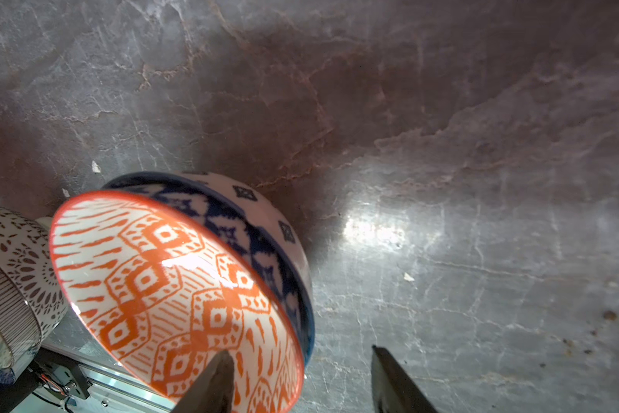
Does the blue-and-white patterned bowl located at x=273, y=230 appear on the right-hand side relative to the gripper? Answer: nope
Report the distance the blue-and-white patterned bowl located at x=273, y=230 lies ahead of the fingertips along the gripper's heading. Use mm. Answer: 22
